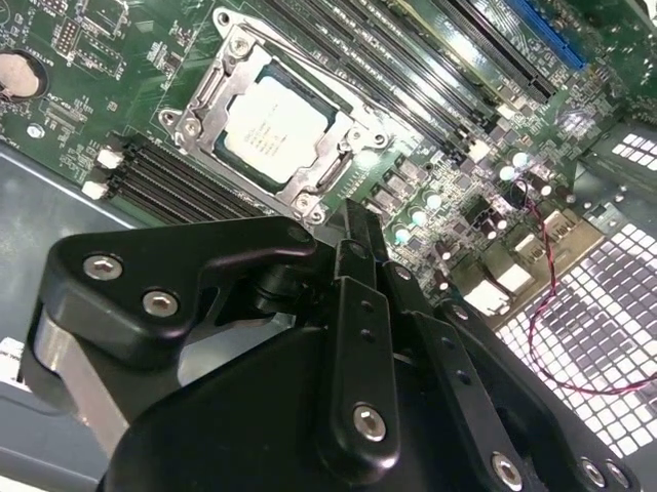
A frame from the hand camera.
(1) Next: depth of the surface at (502, 246) minus depth of the cpu located at (269, 126). In millimeters, please.
Solution: It's 37 millimeters deeper.
(2) Next: depth of the surface at (611, 103) minus depth of the surface at (343, 213). In millimeters, please.
Solution: It's 56 millimeters deeper.
(3) Next: depth of the surface at (400, 122) minus depth of the surface at (155, 269). In millimeters, please.
Solution: It's 137 millimeters deeper.
(4) Next: depth of the surface at (220, 84) minus depth of the surface at (591, 417). In millimeters, please.
Solution: It's 29 millimeters deeper.
